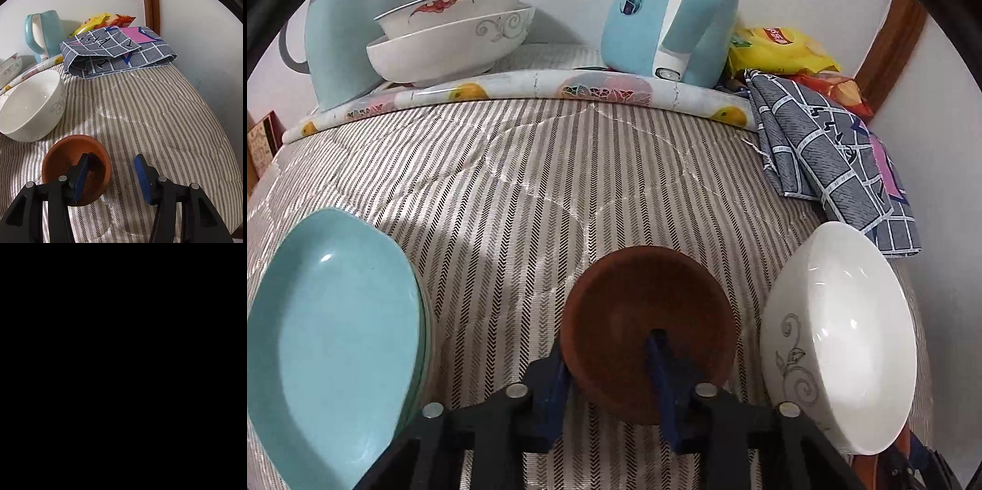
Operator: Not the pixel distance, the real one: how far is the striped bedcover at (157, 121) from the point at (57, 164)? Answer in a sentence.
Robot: Measured in 3D, the distance from the striped bedcover at (157, 121) to the point at (57, 164) is 13.5 centimeters.
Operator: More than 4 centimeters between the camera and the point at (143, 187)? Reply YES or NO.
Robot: YES
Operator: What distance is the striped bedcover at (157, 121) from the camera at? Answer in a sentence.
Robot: Looking through the camera, the striped bedcover at (157, 121) is about 15.2 centimeters away.
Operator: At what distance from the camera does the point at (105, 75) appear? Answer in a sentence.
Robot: From where the picture was taken, the point at (105, 75) is about 22.0 centimeters away.
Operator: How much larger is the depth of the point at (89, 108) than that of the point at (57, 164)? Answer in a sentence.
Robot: Relative to the point at (57, 164), the point at (89, 108) is further back by 6.7 centimeters.
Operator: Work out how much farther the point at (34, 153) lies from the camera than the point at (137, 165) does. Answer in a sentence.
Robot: Depth-wise, the point at (34, 153) exceeds the point at (137, 165) by 2.8 centimeters.
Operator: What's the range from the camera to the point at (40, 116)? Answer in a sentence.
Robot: The point at (40, 116) lies at roughly 9.8 centimeters from the camera.
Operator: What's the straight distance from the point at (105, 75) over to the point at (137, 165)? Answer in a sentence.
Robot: From the point at (105, 75) to the point at (137, 165) it is 18.5 centimeters.
